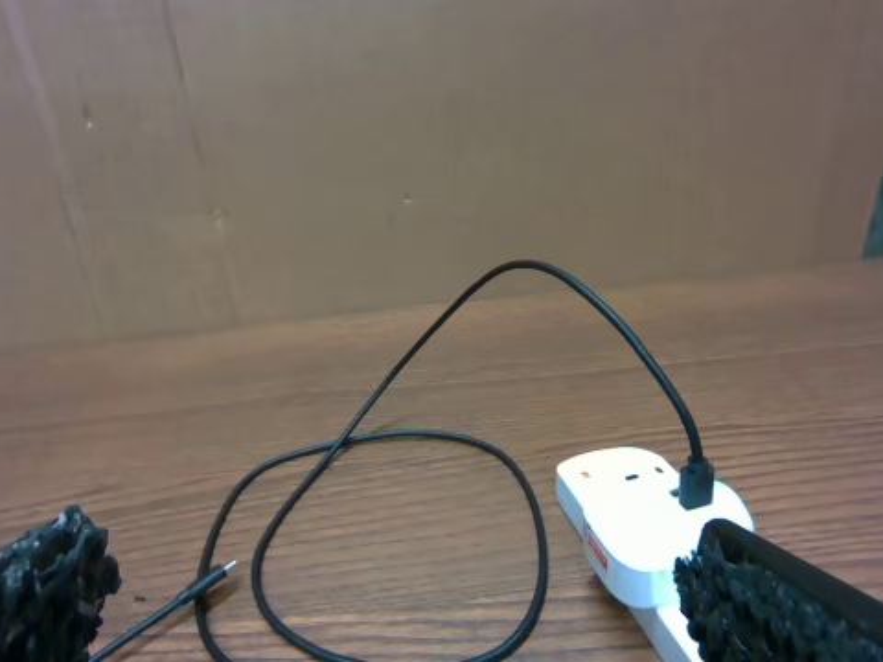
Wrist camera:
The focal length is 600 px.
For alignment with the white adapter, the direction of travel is right.
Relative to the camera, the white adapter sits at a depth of 258 millimetres.
